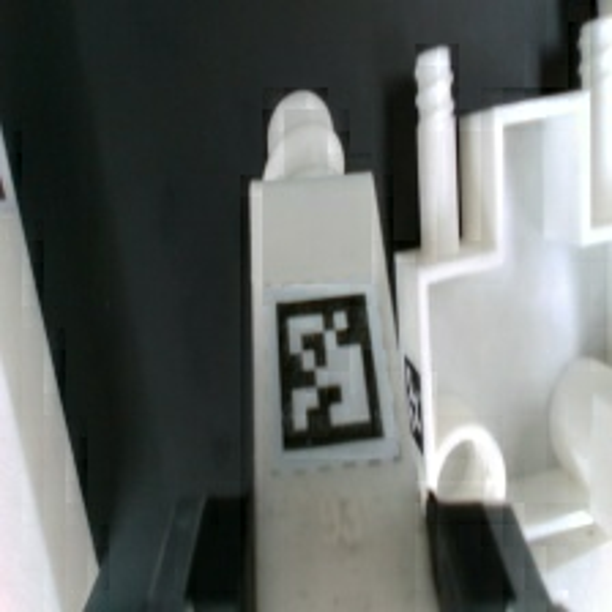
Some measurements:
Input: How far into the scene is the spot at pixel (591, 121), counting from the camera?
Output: Approx. 18.3cm
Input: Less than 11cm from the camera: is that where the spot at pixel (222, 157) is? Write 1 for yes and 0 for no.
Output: 0
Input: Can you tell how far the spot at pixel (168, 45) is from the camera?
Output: Approx. 17.8cm
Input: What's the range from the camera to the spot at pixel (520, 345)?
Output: Approx. 20.2cm
